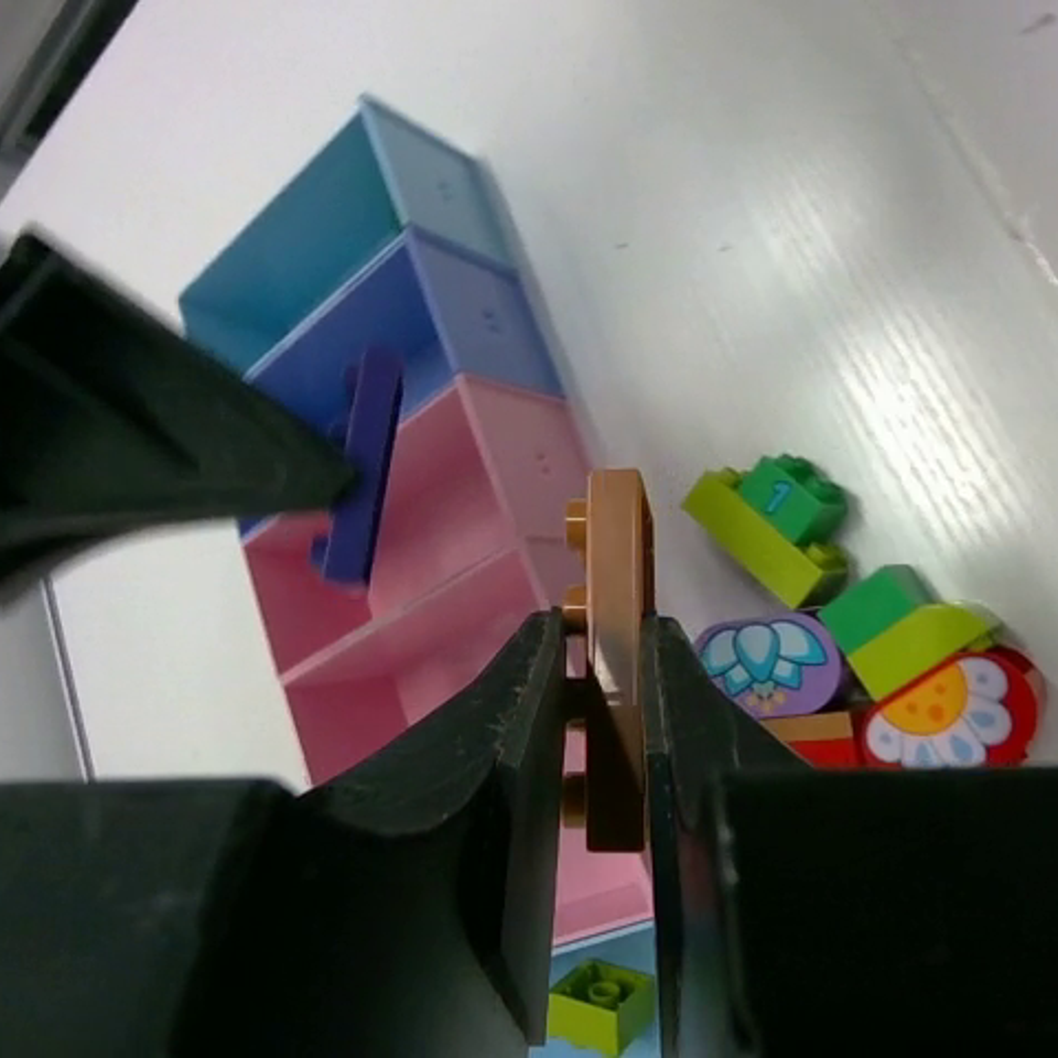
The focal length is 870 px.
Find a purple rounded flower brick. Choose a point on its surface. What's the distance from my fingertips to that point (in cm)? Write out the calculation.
Where the fingertips would meet: pixel (606, 637), depth ≈ 14.9 cm
Purple rounded flower brick: pixel (776, 666), depth ≈ 32.6 cm
Ahead = object depth - fingertip depth = 32.6 - 14.9 = 17.7 cm
Right of the fingertips ≈ 5.6 cm
Down from the fingertips ≈ 3.3 cm
Total distance = sqrt(ahead^2 + right^2 + down^2) = sqrt(17.7^2 + 5.6^2 + 3.3^2) = 18.9 cm
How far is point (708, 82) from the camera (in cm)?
38.1
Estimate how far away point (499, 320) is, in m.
0.402
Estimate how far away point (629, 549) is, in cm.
14.5
